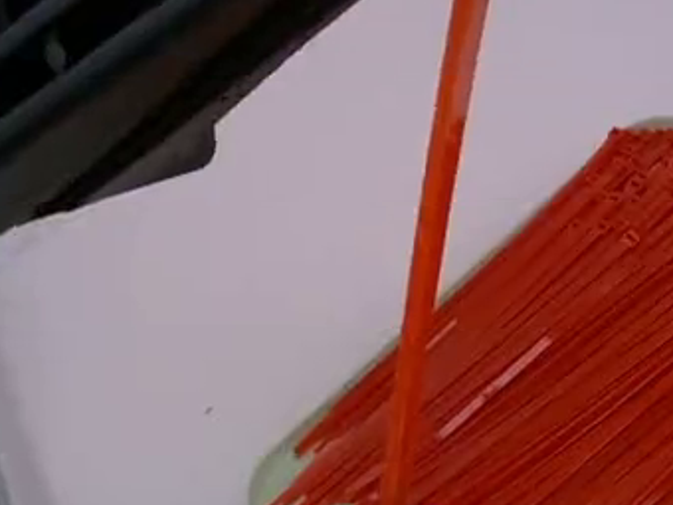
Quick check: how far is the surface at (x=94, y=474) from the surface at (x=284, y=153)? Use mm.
roughly 311 mm
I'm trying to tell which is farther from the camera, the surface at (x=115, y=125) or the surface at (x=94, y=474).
the surface at (x=94, y=474)
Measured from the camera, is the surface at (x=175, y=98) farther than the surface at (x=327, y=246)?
no
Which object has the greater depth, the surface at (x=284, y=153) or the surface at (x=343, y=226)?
the surface at (x=284, y=153)
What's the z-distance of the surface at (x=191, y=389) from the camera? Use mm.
roughly 574 mm
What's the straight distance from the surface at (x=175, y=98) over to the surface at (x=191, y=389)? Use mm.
roughly 518 mm
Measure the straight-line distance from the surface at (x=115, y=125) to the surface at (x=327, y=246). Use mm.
roughly 526 mm
